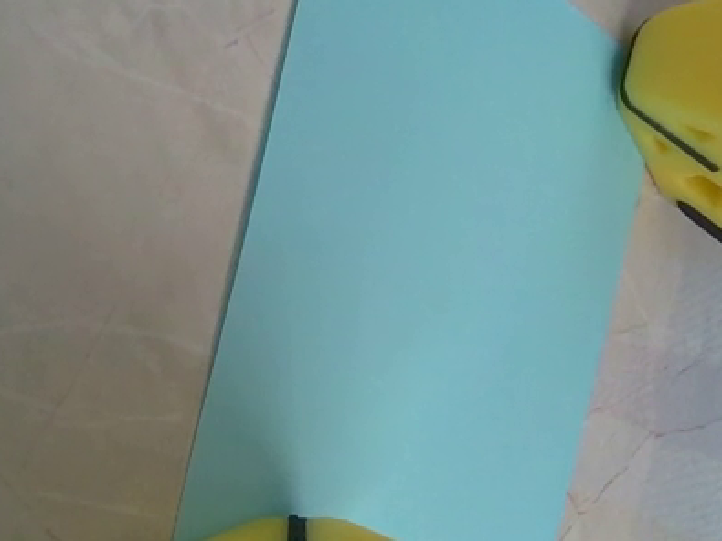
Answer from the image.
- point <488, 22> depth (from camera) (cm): 10.0
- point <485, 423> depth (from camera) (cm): 12.5
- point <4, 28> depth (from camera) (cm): 5.4
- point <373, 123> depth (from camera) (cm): 8.7
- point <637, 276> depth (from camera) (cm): 15.8
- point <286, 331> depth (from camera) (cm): 8.4
